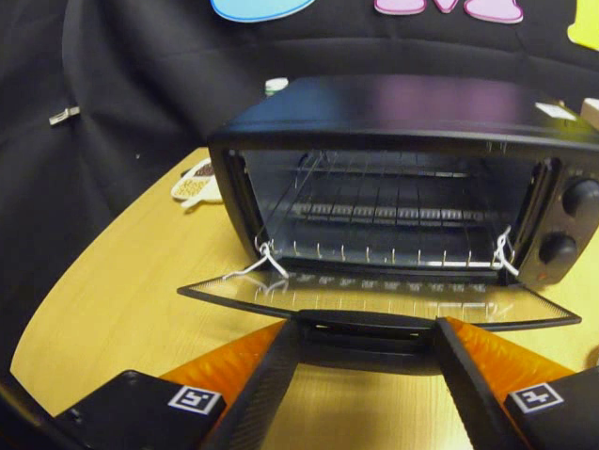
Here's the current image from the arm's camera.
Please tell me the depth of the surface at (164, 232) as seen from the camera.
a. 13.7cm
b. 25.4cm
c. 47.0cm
c
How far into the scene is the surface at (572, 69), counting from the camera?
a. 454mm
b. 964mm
a
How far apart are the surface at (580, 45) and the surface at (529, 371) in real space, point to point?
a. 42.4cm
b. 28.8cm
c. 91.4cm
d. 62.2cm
c
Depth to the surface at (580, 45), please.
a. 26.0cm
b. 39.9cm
b
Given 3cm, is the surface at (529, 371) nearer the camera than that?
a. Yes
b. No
b
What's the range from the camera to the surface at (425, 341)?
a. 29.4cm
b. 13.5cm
b
